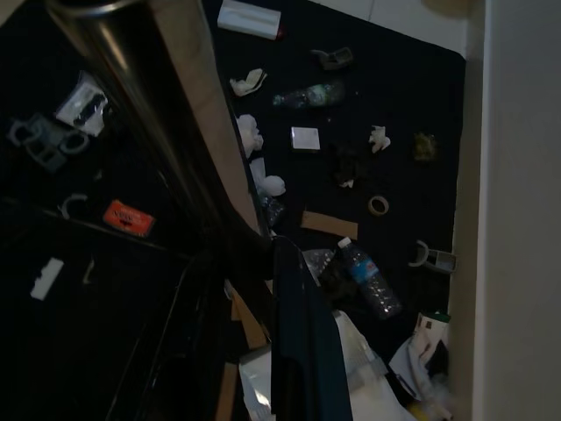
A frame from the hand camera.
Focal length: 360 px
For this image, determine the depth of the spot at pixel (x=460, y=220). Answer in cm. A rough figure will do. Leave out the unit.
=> 73
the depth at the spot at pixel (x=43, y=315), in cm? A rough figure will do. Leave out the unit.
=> 57
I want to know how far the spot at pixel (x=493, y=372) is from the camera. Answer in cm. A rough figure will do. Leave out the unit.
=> 54
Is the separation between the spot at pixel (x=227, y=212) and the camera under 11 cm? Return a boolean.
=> true
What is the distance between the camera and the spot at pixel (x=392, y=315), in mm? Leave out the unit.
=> 620
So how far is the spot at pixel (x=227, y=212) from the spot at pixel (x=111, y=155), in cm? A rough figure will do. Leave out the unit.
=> 70
